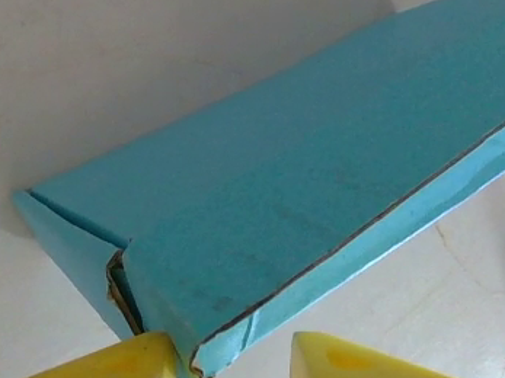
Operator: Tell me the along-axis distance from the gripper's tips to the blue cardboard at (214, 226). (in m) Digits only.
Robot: 0.019
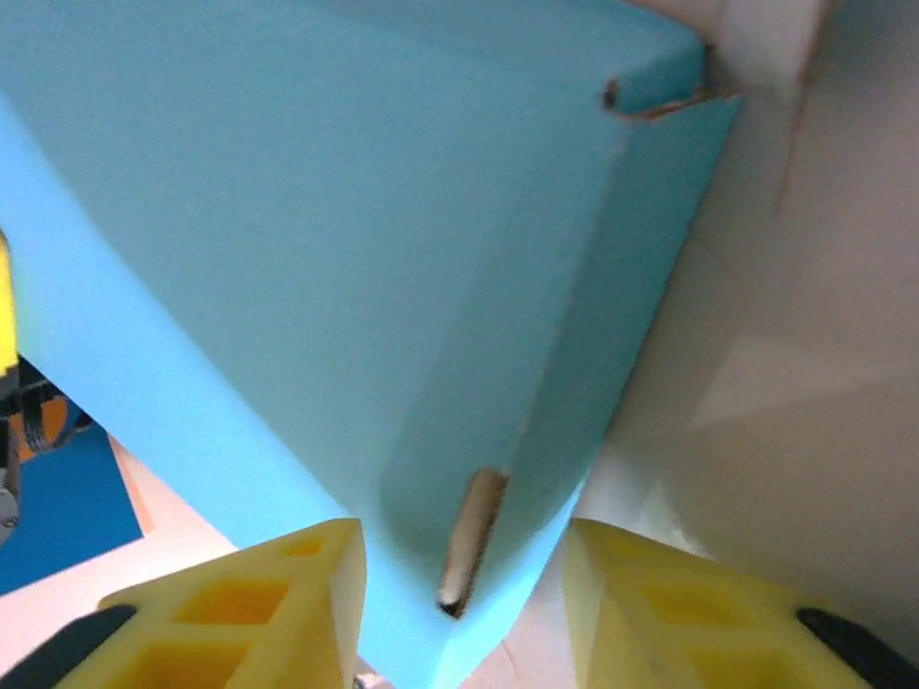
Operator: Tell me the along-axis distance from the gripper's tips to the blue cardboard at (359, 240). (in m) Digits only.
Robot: 0.006
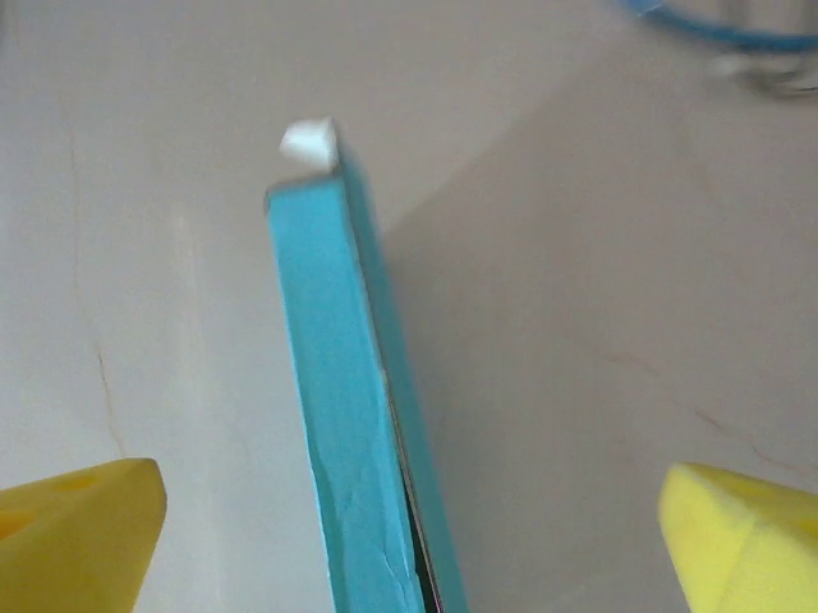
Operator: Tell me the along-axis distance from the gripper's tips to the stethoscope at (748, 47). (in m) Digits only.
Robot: 0.262
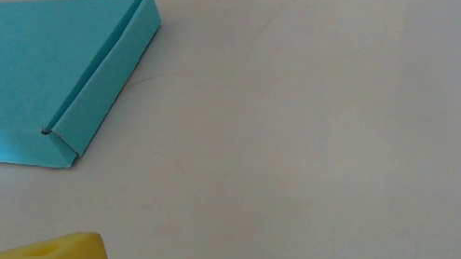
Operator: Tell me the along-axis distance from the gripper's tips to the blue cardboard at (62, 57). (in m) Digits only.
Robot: 0.164
